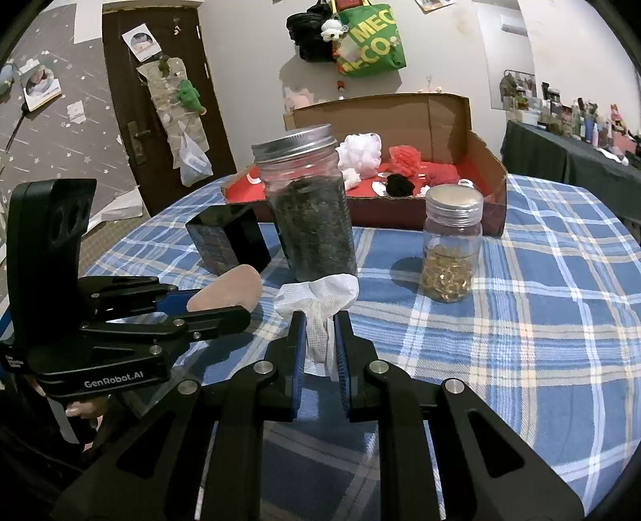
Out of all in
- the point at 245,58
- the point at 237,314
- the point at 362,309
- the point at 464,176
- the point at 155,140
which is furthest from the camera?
the point at 245,58

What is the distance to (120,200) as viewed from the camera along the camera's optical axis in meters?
0.933

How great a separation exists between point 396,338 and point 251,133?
68.37 inches

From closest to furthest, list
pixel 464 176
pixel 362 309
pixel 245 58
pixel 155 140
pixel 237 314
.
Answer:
pixel 237 314
pixel 362 309
pixel 464 176
pixel 155 140
pixel 245 58

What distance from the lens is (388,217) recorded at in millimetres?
247

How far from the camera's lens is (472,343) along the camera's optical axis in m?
0.131

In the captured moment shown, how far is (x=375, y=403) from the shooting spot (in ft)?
0.216

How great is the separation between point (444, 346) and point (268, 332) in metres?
0.126

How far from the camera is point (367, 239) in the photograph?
0.247m

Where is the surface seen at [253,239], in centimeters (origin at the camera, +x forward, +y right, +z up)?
(23.1, -6.2, 1.5)

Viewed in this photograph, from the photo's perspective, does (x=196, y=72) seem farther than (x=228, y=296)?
Yes

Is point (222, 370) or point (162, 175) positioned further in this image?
point (162, 175)

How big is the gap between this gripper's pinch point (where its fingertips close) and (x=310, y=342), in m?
0.012

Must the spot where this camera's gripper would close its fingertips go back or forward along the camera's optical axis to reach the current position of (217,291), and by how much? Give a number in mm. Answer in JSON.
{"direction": "forward", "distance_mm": 24}

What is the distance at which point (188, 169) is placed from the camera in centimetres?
125.6

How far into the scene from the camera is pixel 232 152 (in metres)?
1.694

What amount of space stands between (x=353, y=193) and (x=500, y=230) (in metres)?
0.209

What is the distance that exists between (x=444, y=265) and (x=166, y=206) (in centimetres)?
149.9

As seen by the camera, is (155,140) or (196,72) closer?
(155,140)

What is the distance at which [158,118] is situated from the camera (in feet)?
3.496

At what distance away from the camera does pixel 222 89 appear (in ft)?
4.544

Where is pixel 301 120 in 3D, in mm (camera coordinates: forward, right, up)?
(468, -37, 287)

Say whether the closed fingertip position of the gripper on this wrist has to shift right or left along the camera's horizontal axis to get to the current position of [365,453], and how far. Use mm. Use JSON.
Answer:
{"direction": "right", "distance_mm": 23}

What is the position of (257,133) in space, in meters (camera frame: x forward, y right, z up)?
(1.519, -0.420, 0.841)

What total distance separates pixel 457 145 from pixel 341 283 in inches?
16.19

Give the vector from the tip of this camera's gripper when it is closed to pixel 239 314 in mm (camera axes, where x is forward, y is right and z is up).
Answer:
(18, -50, -1)
